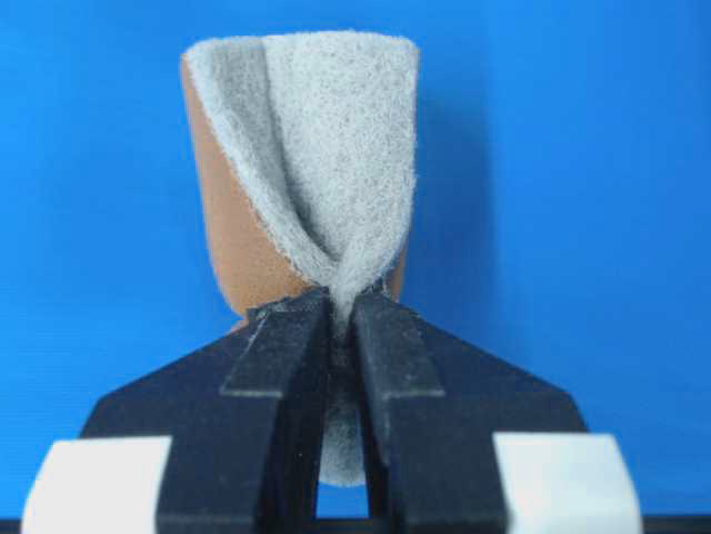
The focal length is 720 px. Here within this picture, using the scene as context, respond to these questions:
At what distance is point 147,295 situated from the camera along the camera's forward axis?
185mm

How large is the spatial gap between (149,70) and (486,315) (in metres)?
0.11

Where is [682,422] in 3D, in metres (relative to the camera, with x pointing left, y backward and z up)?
(-0.087, -0.189, -0.038)

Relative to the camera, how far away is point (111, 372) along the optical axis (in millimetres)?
181

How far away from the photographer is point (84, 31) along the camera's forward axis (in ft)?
0.64

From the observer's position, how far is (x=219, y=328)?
0.18 m

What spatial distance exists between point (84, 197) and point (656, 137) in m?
0.15

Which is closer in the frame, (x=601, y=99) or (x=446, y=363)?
(x=446, y=363)

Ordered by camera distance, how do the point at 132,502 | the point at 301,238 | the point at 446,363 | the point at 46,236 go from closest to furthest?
the point at 132,502, the point at 446,363, the point at 301,238, the point at 46,236

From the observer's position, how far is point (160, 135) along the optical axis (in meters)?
0.19

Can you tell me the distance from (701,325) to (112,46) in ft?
0.57

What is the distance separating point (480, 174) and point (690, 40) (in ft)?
0.24

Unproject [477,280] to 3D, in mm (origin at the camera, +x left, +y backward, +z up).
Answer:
(-33, -191, -1)

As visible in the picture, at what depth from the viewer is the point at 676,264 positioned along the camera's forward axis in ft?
0.64

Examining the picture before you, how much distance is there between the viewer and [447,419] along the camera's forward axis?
0.08 m

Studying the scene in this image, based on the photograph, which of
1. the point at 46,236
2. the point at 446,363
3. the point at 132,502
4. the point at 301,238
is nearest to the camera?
the point at 132,502

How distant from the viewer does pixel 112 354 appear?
0.18 metres

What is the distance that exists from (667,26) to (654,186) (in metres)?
0.05

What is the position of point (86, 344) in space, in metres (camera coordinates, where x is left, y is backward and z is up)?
(0.067, -0.182, -0.017)

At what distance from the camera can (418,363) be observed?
9.5 centimetres

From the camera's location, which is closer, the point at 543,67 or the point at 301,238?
the point at 301,238

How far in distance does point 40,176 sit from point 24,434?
66 mm

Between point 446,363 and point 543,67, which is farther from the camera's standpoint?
point 543,67
